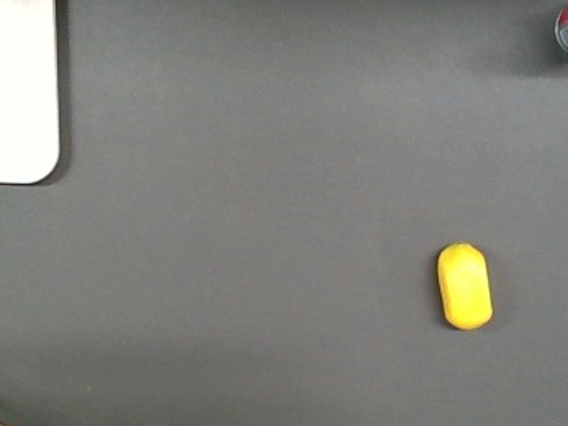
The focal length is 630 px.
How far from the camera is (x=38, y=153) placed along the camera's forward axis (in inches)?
25.22

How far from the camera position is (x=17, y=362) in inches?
26.11

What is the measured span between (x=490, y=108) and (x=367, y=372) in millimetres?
285

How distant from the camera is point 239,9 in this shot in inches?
24.12

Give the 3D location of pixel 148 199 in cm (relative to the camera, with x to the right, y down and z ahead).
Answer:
(-13.4, -1.3, 63.5)

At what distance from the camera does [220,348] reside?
639 mm

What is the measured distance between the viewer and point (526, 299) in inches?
23.82

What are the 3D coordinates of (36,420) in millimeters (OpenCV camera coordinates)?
(-261, 219, 666)

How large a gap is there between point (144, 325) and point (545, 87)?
1.498ft

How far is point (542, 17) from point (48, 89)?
0.476m

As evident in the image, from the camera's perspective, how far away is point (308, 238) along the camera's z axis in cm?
62.2

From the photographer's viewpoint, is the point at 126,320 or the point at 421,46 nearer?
the point at 421,46

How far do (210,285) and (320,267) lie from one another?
112 mm

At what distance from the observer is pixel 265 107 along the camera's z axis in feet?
2.024

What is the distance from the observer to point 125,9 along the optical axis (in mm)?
624

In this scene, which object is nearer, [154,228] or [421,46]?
[421,46]

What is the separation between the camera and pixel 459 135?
600mm

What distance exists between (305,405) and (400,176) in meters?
0.251

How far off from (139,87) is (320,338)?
0.302 meters

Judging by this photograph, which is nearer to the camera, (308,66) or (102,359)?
(308,66)

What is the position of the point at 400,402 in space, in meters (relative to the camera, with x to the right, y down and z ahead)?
(0.118, 0.193, 0.625)
